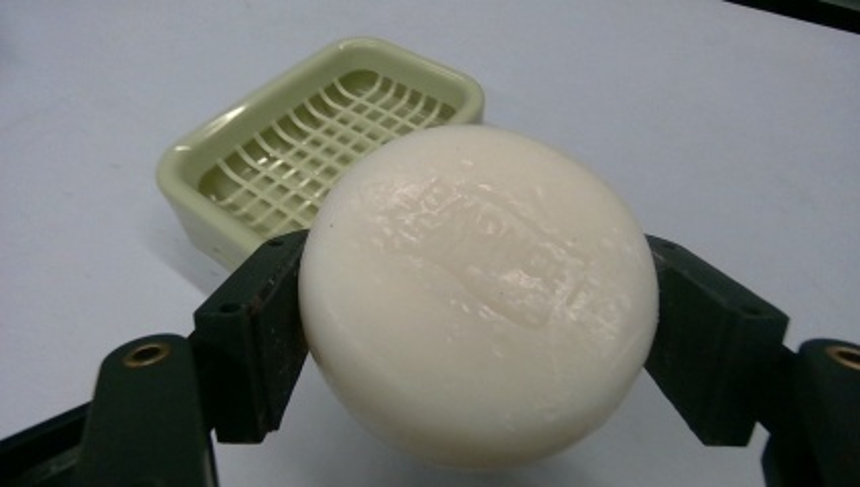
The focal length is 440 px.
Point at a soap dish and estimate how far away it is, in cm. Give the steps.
Location: (252, 169)
Endpoints: (181, 221), (436, 63)
Size in the image = sqrt((436 - 181)^2 + (221 - 63)^2) = 300 px
Actual size: about 12.4 cm
Distance from the camera = focal length * actual size / size in the image = 440 * 12.4 / 300 = 18.2 cm
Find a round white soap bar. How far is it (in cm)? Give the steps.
Location: (479, 283)
Endpoints: (318, 219), (633, 377)
Size in the image = sqrt((633 - 318)^2 + (377 - 219)^2) = 352 px
Actual size: about 5.8 cm
Distance from the camera = focal length * actual size / size in the image = 440 * 5.8 / 352 = 7.2 cm
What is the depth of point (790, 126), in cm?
22.4
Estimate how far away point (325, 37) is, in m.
0.27
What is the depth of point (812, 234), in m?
0.18
